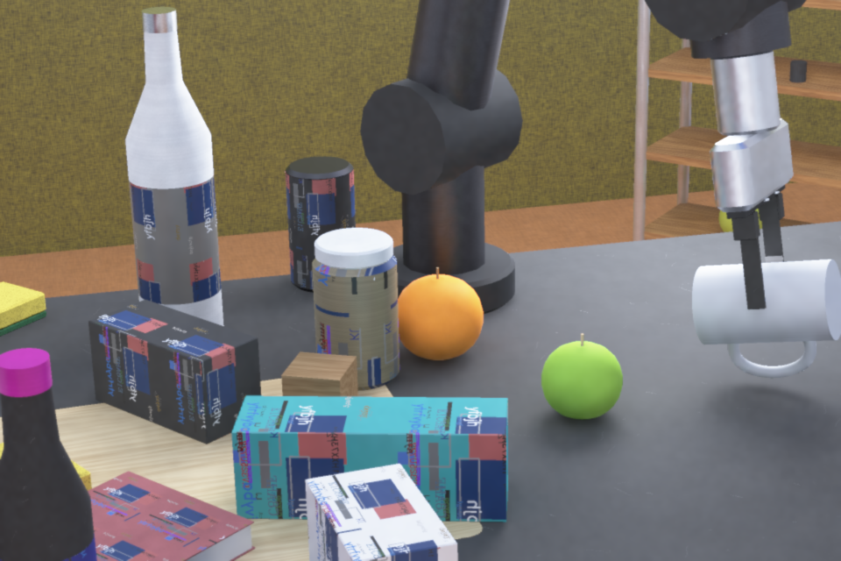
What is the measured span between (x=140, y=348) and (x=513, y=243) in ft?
8.397

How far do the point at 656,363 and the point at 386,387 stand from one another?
0.239 metres

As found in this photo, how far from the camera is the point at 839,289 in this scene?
1456 mm

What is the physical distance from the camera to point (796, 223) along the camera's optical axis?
3.104 m

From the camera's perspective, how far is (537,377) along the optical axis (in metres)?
1.517

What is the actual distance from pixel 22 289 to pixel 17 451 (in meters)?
0.701

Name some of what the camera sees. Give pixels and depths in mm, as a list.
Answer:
- bottle [173,183]: 1547 mm
- box [173,368]: 1406 mm

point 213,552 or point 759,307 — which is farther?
point 759,307

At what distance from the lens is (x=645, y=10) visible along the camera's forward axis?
2.936 m

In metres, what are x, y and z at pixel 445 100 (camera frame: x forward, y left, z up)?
(1.586, -0.023, 0.163)

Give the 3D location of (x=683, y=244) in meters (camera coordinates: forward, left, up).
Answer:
(1.824, -0.274, 0.037)

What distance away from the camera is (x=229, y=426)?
55.99 inches

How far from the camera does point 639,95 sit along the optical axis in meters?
2.989

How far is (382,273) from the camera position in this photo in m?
1.464

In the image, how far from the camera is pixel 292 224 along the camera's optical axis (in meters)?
1.703

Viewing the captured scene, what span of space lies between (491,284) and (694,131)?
5.173 feet

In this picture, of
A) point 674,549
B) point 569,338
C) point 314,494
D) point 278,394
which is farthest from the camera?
point 569,338

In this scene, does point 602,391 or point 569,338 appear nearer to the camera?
point 602,391
